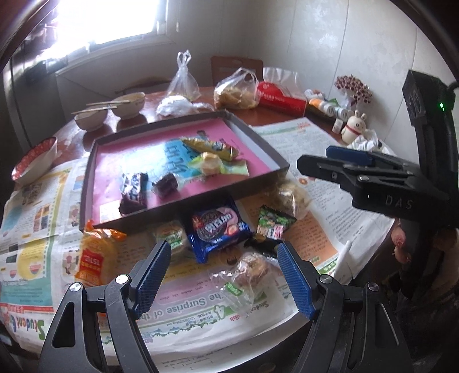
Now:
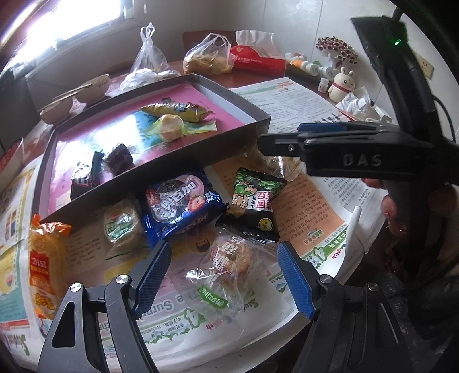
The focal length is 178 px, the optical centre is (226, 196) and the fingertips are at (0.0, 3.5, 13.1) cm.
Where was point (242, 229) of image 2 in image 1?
[262, 251]
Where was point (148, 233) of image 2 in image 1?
[193, 248]
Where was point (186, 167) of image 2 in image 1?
[222, 199]
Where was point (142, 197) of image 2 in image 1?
[187, 219]
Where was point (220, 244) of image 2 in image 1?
[244, 256]
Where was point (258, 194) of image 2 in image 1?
[275, 227]
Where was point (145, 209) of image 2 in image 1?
[189, 228]
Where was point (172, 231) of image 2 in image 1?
[213, 248]
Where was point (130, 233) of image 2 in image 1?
[180, 246]
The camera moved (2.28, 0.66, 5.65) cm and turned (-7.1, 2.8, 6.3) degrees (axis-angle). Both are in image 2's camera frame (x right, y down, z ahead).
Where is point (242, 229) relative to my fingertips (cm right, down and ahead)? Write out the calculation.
Same point in image 1: (262, 251)
Lens distortion: too large to triangulate
Depth: about 13.8 cm
Right of the camera = (x - centre x) * depth / focal length = (242 - 226) * 13.8 / 178 = 1.2 cm
Down from the camera = (y - centre y) * depth / focal length = (229 - 196) * 13.8 / 178 = 2.6 cm
Offset = (right, down, depth) - fingertips = (1.2, 2.6, 13.8) - (0.0, 3.5, 13.1) = (1.2, -0.9, 0.7) cm
Between the fingers? maybe
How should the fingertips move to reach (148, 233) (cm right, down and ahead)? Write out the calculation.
Same point in image 1: (193, 248)
Lens distortion: too large to triangulate
Depth: about 12.5 cm
Right of the camera: about -5.9 cm
Down from the camera: about 2.9 cm
Offset = (right, down, depth) - fingertips = (-5.9, 2.9, 12.5) - (0.0, 3.5, 13.1) = (-5.9, -0.6, -0.6) cm
Between the fingers? no
